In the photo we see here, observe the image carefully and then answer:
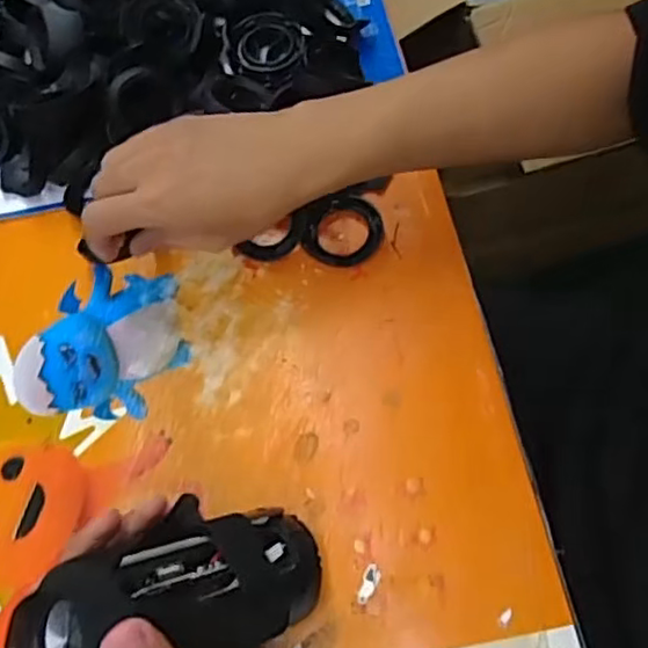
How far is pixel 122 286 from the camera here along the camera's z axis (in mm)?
553

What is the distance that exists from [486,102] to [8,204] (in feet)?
1.268

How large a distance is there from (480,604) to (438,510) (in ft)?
0.183

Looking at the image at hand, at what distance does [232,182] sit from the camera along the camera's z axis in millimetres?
433

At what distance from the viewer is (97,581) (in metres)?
0.347

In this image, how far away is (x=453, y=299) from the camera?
515 millimetres

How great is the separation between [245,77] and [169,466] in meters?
0.312

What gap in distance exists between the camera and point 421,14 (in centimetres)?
78.6

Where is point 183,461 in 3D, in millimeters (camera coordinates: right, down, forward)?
(-92, 89, 492)

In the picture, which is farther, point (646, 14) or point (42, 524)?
point (42, 524)

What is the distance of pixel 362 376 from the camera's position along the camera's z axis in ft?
1.660

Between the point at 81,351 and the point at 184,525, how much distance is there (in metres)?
0.192

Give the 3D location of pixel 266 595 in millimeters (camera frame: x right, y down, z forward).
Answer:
(-29, 134, 383)

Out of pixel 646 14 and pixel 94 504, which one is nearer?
pixel 646 14

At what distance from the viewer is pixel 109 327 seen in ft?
1.750

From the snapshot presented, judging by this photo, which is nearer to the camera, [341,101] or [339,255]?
[341,101]

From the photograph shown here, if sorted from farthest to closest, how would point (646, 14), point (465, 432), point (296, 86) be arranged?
1. point (296, 86)
2. point (465, 432)
3. point (646, 14)

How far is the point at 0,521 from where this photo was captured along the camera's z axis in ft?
1.593

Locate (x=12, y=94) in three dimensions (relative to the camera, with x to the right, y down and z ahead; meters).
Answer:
(-0.256, -0.188, 0.577)

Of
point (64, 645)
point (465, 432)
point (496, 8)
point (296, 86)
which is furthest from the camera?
point (496, 8)

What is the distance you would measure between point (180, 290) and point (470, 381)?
0.728 ft

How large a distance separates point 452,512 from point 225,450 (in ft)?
0.499

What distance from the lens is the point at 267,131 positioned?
0.438m
